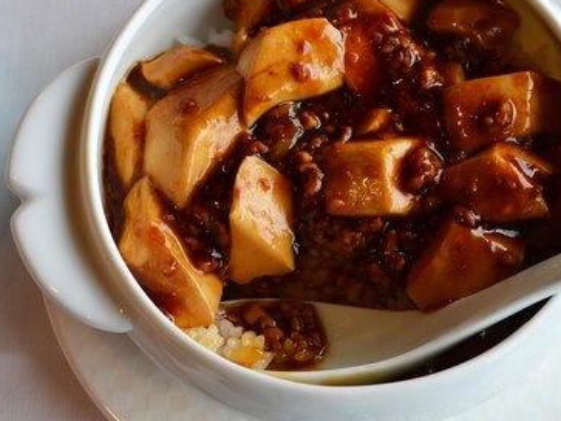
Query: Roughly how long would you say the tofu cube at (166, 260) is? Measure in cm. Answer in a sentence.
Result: Based on the photo, the length of the tofu cube at (166, 260) is estimated at 3.7 cm.
